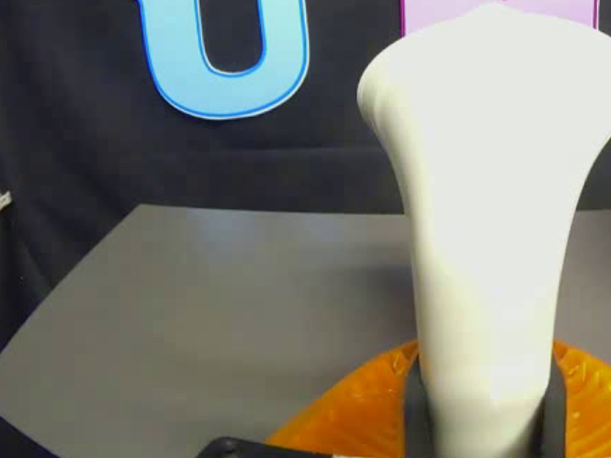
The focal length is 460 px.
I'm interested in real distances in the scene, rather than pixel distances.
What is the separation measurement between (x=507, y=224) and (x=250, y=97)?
26.28 inches

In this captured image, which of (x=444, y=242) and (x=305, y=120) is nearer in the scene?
(x=444, y=242)

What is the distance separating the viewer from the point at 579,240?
0.296 meters

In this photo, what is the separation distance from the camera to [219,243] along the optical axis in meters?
0.395

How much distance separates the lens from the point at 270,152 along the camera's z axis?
764mm

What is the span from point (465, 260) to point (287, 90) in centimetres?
64.4

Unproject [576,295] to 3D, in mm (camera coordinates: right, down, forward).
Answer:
(165, 54, 252)

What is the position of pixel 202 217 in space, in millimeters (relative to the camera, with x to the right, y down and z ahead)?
(-101, -10, 442)

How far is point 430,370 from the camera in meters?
0.113

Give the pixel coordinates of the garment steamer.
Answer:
(493, 197)

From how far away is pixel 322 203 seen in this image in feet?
2.635

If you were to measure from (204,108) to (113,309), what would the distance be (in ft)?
1.623

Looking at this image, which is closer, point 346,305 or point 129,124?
point 346,305

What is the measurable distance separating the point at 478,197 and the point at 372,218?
0.284 m

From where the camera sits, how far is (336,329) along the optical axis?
28.2cm

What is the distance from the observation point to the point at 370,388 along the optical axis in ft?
0.396

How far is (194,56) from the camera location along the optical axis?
2.251 feet

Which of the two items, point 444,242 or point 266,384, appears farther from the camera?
point 266,384
